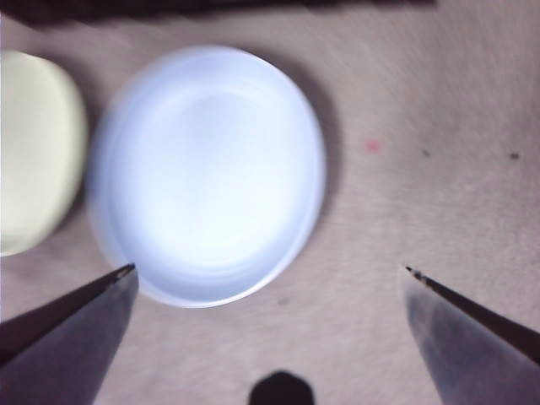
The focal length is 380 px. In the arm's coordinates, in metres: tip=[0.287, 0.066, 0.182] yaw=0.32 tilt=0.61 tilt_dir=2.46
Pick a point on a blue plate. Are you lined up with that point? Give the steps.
Blue plate: pixel (207, 173)
Going straight down, the gripper lands at: (355, 271)
Gap right in the image ≈ -0.123 m
Gap up in the image ≈ 0.079 m
Image right, in the arm's axes = (cos(yaw), sin(yaw)) = (cos(0.32), sin(0.32)) = (0.949, 0.315)
Image up, in the arm's axes = (-sin(yaw), cos(yaw)) = (-0.315, 0.949)
Move = gap right × image right + gap up × image up = -0.123 × (0.949, 0.315) + 0.079 × (-0.315, 0.949) = (-0.142, 0.036) m
Goal = tip + move = (0.287, 0.066) + (-0.142, 0.036) = (0.145, 0.102) m
Length of the move = √((-0.142)² + 0.036²) = 0.146 m
Lined up (within 0.02 m)? 0.146 ≥ 0.02, so no
